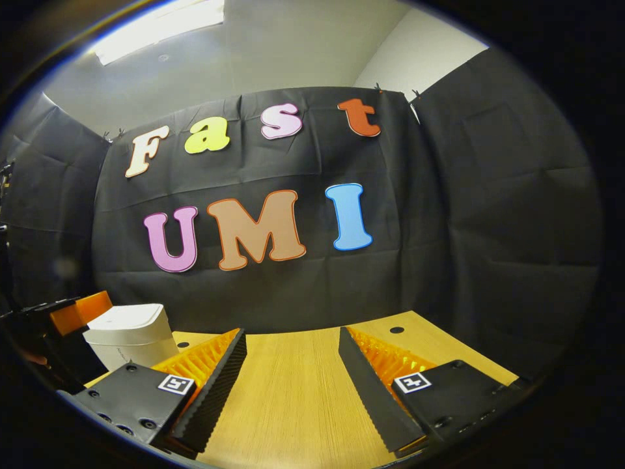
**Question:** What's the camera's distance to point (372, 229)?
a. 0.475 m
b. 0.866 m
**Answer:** b

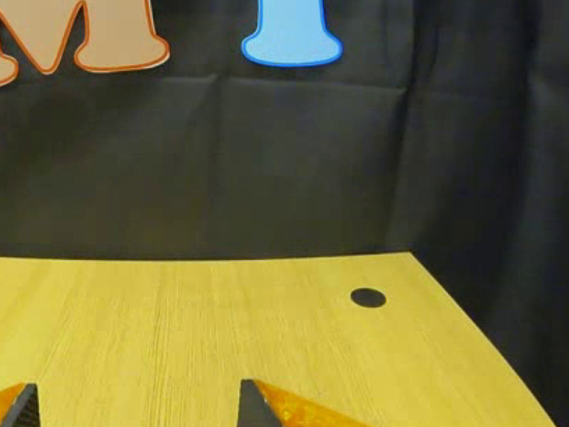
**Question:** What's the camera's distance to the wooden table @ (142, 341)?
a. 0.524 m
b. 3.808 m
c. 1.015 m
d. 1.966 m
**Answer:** a

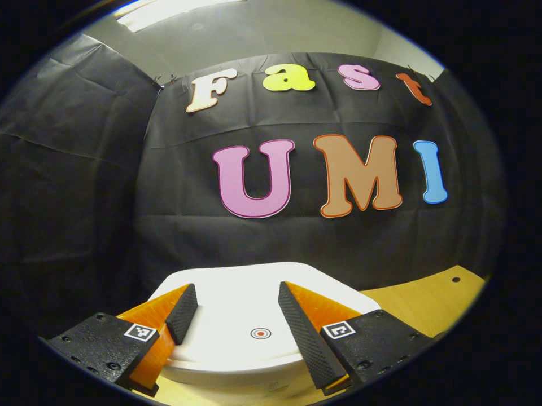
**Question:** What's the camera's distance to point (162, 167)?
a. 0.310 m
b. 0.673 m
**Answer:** b

